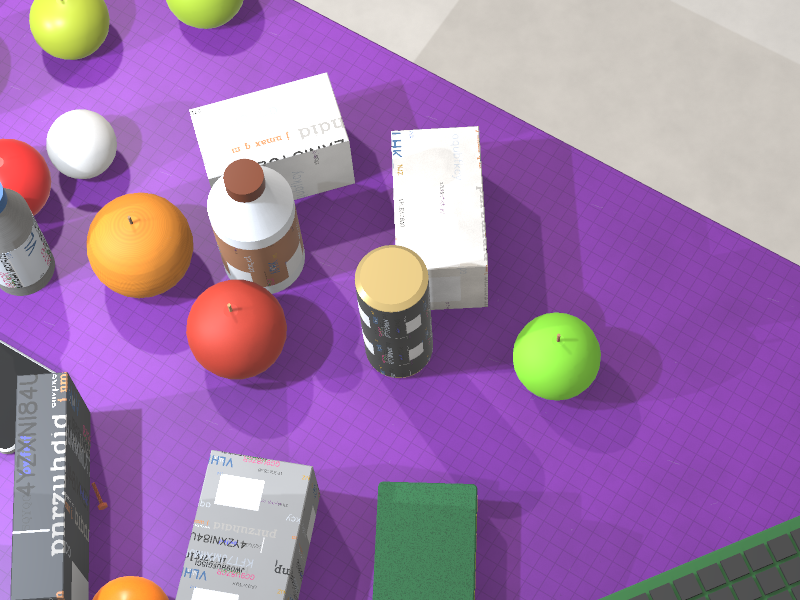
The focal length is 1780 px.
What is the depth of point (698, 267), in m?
1.41
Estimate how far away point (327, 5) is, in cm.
235.9
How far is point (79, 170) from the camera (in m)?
1.43
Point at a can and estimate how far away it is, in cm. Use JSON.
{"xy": [395, 310], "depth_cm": 126.5}
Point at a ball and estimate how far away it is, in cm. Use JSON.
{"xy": [81, 144], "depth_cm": 142.3}
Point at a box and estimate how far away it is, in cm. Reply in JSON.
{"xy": [443, 211], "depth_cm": 135.8}
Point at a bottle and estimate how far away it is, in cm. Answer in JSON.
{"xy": [256, 225], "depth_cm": 132.6}
